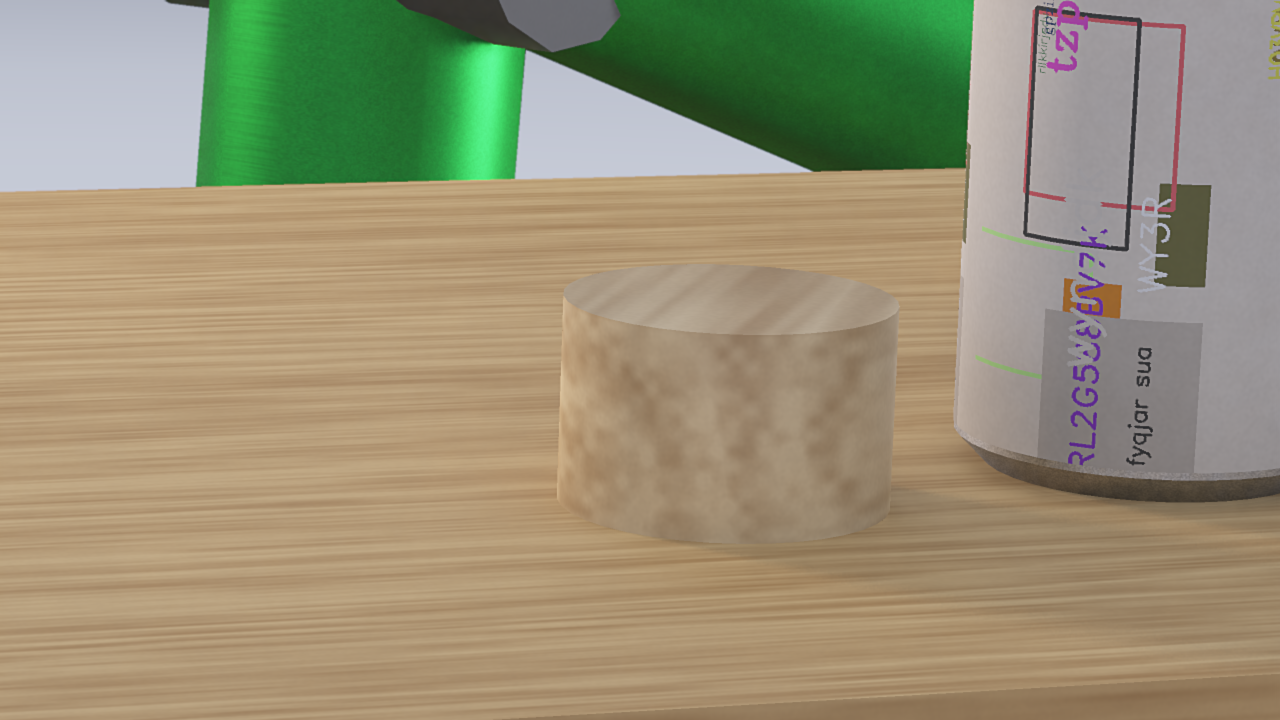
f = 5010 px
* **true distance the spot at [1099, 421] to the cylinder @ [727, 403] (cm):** 5.6
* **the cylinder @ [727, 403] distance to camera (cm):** 62.5
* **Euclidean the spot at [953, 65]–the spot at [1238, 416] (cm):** 36.7
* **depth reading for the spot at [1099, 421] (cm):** 65.3
